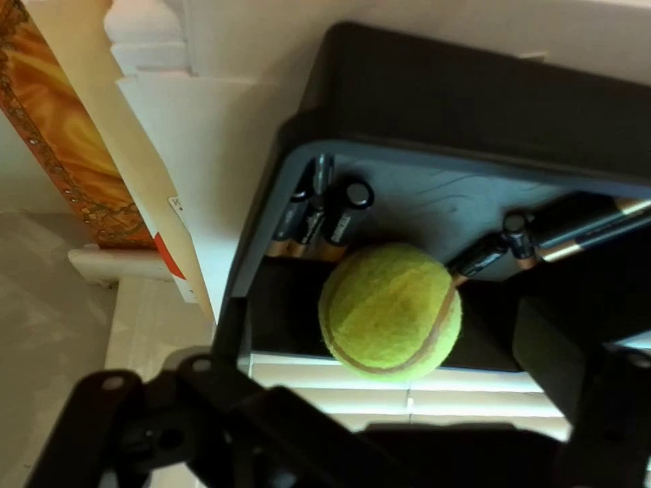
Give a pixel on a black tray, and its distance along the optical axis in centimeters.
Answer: (486,114), 11.4 centimeters
